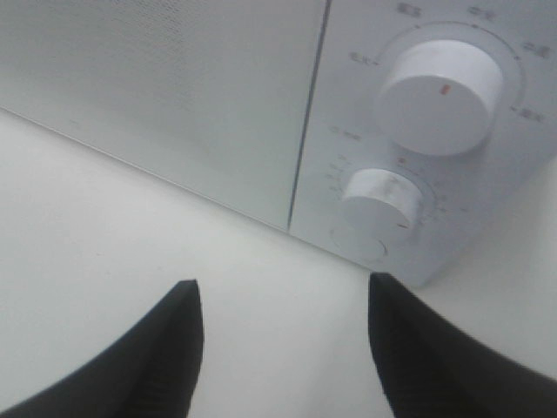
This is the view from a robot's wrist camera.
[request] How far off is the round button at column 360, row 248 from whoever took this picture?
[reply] 10.7 inches
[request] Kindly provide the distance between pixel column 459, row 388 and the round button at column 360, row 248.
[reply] 8.1 inches
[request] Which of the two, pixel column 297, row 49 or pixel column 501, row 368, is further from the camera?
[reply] pixel column 297, row 49
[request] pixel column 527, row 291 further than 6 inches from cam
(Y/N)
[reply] Y
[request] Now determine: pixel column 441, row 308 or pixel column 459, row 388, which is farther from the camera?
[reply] pixel column 441, row 308
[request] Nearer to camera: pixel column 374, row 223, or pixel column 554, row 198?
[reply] pixel column 374, row 223
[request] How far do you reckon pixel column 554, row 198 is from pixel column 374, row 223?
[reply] 8.8 inches
